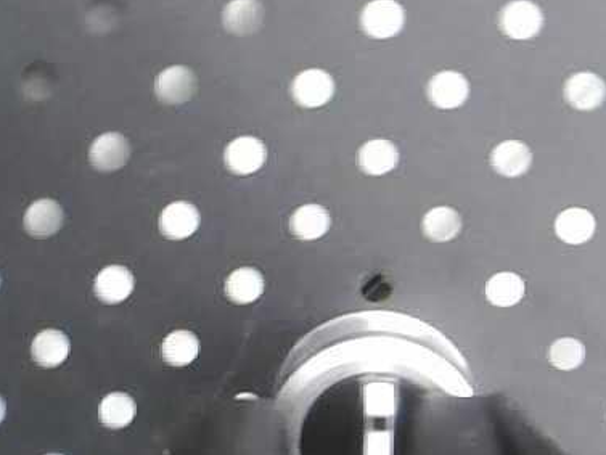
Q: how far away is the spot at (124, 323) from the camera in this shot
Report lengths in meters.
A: I'd say 0.147 m.
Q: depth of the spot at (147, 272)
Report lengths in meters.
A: Close to 0.145 m.
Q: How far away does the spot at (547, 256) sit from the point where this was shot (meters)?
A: 0.140 m or so.
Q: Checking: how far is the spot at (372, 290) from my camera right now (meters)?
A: Roughly 0.143 m.
